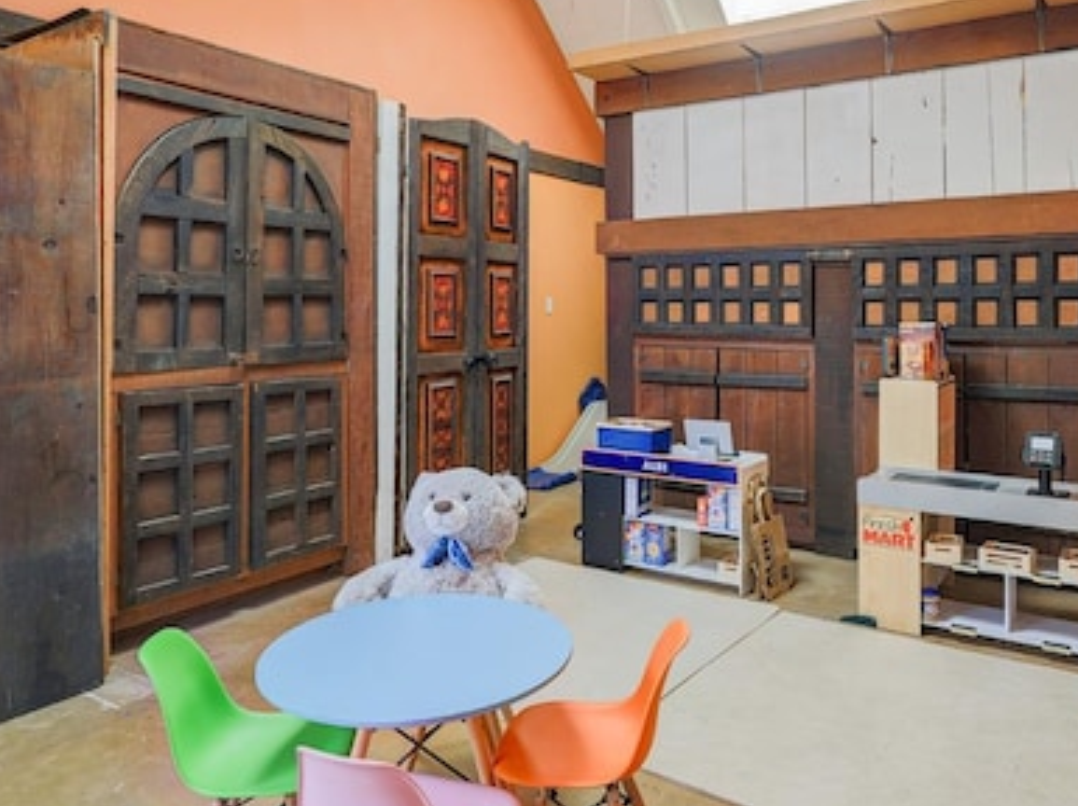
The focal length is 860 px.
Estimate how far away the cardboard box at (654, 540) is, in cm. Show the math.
Opposite edges: (625, 544), (678, 544)
True size ~ 26.9 cm
Size in the image = 678 - 625 = 53 px
Depth = focal length * true size / size in the image = 860 * 26.9 / 53 = 436.5 cm
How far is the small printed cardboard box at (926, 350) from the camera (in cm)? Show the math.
Opposite edges: (922, 321), (922, 380)
True size ~ 27.6 cm
Size in the image = 380 - 321 = 59 px
Depth = focal length * true size / size in the image = 860 * 27.6 / 59 = 402.3 cm
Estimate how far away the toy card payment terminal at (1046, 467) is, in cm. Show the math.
Opposite edges: (1043, 431), (1043, 496)
True size ~ 25.4 cm
Size in the image = 496 - 431 = 65 px
Depth = focal length * true size / size in the image = 860 * 25.4 / 65 = 336.1 cm
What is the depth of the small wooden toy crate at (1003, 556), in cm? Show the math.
Opposite edges: (976, 554), (1036, 563)
True size ~ 24.0 cm
Size in the image = sqrt((1036 - 976)**2 + (563 - 554)**2) = 61 px
Depth = focal length * true size / size in the image = 860 * 24.0 / 61 = 338.4 cm
